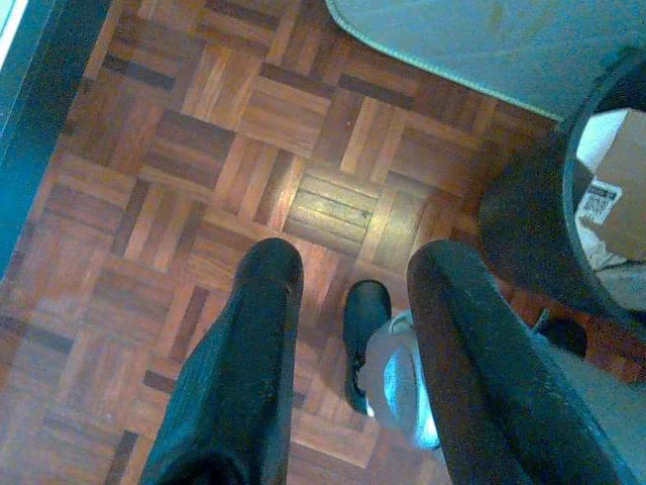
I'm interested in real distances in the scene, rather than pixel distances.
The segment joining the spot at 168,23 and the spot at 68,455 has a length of 69 cm.
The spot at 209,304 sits 64 cm from the camera.
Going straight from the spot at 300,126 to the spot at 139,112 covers 26 cm.
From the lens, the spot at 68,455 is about 63 cm away.
